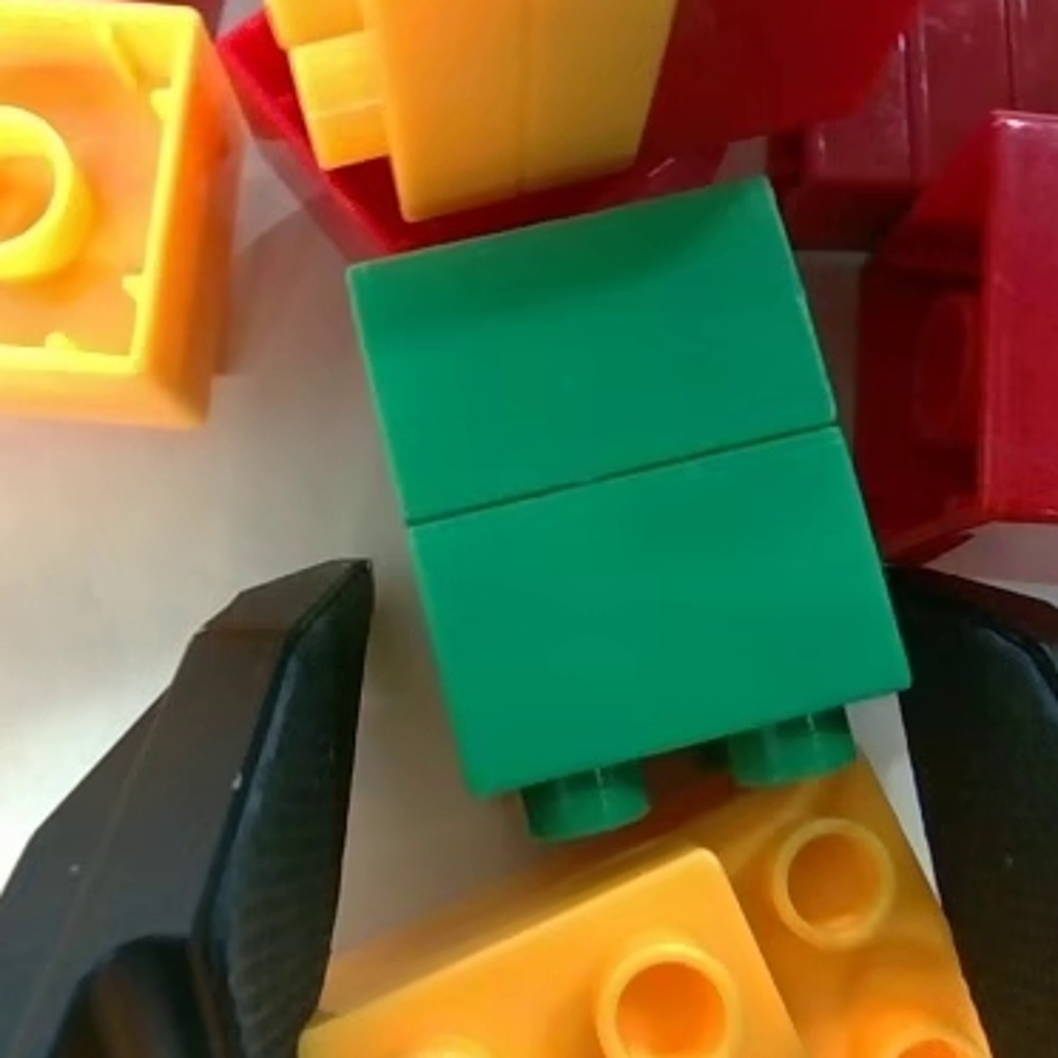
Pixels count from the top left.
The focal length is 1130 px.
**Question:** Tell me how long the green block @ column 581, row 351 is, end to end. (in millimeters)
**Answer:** 33

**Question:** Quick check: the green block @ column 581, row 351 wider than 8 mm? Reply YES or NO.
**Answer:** YES

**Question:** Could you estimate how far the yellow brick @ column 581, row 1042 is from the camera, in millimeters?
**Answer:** 78

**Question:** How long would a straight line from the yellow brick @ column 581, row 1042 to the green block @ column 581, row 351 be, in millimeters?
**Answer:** 50

